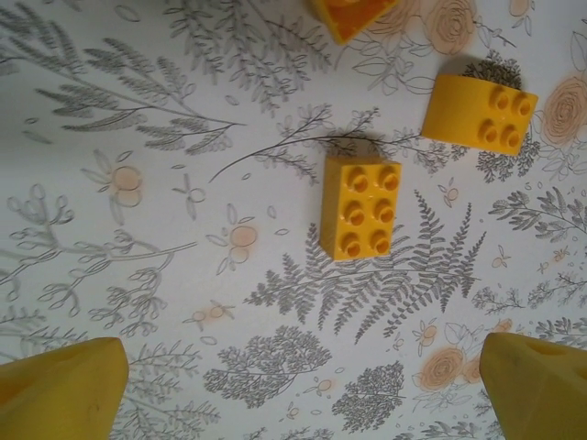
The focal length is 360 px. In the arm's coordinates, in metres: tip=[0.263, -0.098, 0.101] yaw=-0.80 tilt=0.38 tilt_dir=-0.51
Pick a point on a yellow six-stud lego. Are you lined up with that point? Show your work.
Yellow six-stud lego: pixel (359, 207)
Going straight down, the gripper lands at: (234, 234)
Offset right in the picture: about 0.056 m
Offset up in the picture: about 0.012 m
Picture right, in the arm's axes = (cos(yaw), sin(yaw)) = (cos(-0.80), sin(-0.80)) = (0.697, -0.717)
Picture up, in the arm's axes = (-sin(yaw), cos(yaw)) = (0.717, 0.697)
Move = offset right * picture right + offset up * picture up = 0.056 * (0.697, -0.717) + 0.012 * (0.717, 0.697) = (0.048, -0.032) m
Goal = tip + move = (0.263, -0.098) + (0.048, -0.032) = (0.311, -0.130) m
Length of the move = sqrt(0.048^2 + (-0.032)^2) = 0.058 m
Lined up (within 0.02 m)? 0.058 >= 0.02, so no
